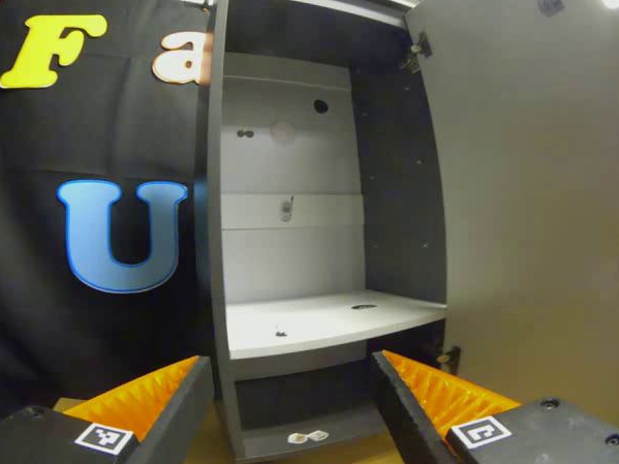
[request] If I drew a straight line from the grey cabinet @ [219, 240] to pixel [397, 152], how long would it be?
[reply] roughly 42.2 centimetres
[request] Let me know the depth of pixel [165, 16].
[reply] roughly 73.9 centimetres
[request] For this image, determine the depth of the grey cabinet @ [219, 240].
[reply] roughly 33.2 centimetres
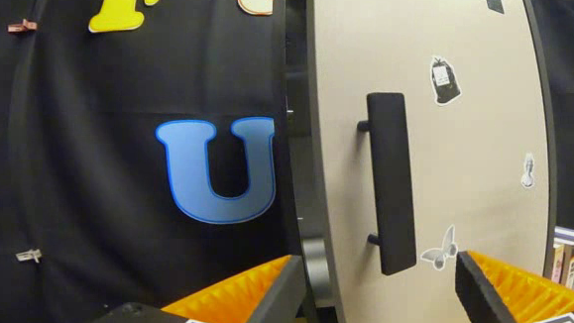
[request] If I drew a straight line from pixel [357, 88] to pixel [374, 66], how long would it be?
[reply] roughly 2.6 centimetres
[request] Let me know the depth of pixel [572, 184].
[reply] roughly 97.1 centimetres
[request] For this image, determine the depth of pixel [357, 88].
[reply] roughly 20.9 centimetres
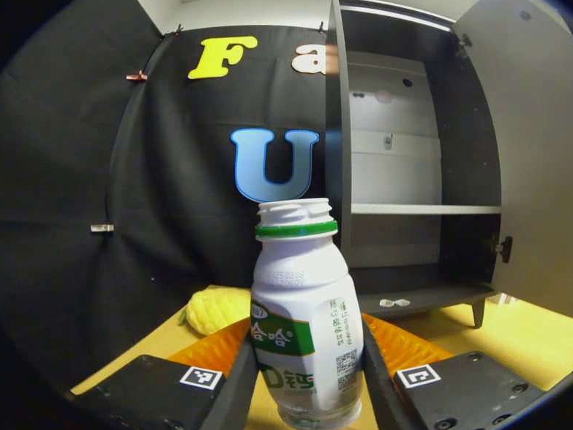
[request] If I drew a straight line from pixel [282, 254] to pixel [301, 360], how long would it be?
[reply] roughly 5.6 centimetres
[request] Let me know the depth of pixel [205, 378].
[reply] roughly 6.6 centimetres
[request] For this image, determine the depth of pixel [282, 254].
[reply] roughly 9.9 centimetres
